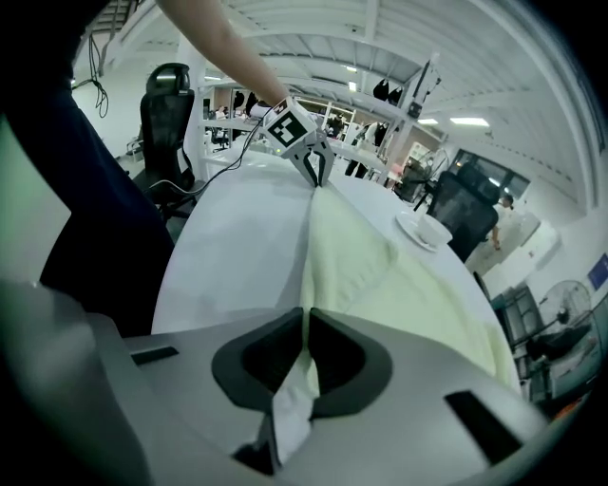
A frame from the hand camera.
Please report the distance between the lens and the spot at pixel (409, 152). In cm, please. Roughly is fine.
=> 394
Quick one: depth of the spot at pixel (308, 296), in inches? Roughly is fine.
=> 6
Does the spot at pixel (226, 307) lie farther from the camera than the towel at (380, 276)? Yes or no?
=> No.
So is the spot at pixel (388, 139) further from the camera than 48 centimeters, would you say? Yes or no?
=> Yes.
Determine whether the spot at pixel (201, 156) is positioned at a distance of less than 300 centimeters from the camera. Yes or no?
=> Yes.
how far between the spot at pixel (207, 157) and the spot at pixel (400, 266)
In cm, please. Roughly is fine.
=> 198
